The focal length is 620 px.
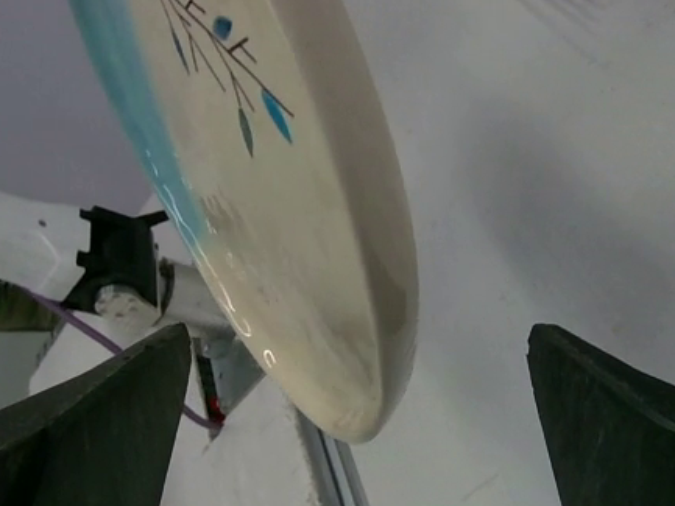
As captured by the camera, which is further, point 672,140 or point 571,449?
point 672,140

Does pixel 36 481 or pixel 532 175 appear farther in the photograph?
pixel 532 175

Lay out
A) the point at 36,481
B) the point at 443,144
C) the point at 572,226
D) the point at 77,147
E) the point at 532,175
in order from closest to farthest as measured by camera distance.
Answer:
1. the point at 36,481
2. the point at 572,226
3. the point at 532,175
4. the point at 443,144
5. the point at 77,147

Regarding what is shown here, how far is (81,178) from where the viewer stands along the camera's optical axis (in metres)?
0.808

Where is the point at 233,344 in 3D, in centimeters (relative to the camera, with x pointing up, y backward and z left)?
(-8.7, -58.8, 9.9)

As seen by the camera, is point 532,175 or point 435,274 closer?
point 532,175

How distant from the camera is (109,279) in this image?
1.624ft

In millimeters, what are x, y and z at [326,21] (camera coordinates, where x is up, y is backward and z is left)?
(32, -85, 1)

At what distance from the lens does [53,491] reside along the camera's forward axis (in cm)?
8.7

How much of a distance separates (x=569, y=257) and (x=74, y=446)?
12.25 inches

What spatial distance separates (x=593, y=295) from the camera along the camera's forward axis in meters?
0.331

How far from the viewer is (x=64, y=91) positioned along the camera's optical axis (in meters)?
0.720

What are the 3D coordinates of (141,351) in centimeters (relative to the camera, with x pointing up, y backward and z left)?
(-2.0, -12.5, 3.9)

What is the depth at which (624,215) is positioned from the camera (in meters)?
0.330

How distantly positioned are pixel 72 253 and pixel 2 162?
36.9cm

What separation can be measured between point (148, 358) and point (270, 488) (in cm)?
40.4

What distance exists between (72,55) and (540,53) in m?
0.527

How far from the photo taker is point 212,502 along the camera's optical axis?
0.549 metres

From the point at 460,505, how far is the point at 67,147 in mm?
644

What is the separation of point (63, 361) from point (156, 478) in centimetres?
94.3

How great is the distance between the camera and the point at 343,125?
8.8 centimetres

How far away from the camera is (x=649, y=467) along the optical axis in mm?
85

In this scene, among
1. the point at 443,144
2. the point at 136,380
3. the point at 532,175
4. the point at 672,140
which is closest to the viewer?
the point at 136,380
